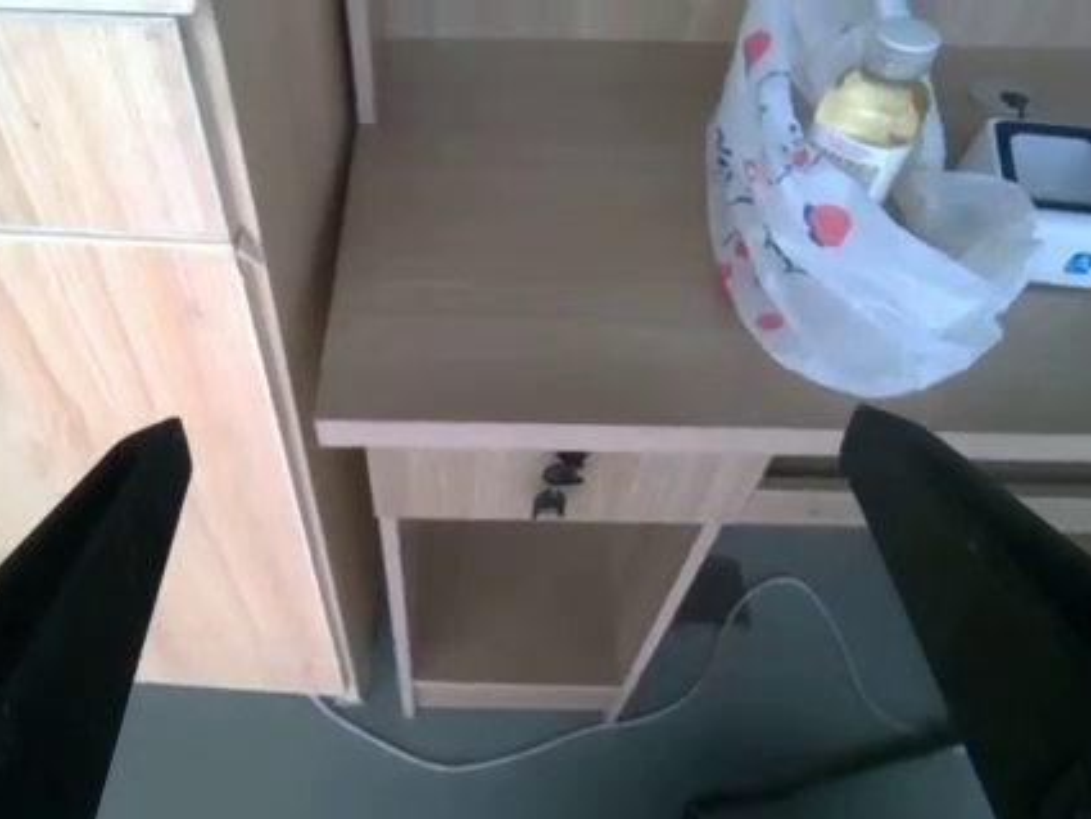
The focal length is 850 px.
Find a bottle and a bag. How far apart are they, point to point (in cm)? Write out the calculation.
Bottle: pixel (876, 103), depth ≈ 51.7 cm
Bag: pixel (871, 306), depth ≈ 51.7 cm
Difference across the image ≈ 12.4 cm
Depth difference = 51.7 - 51.7 = 0.0 cm
Straight-line distance = √(difference across the image² + depth difference²) = √(12.4² + 0.0²) = 12.4 cm
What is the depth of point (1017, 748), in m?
0.091
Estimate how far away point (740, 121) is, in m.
0.543
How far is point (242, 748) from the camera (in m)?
1.137
